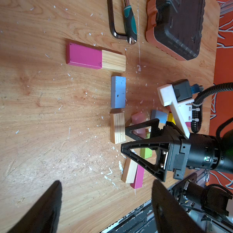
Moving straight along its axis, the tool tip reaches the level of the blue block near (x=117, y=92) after 0.189 meters.
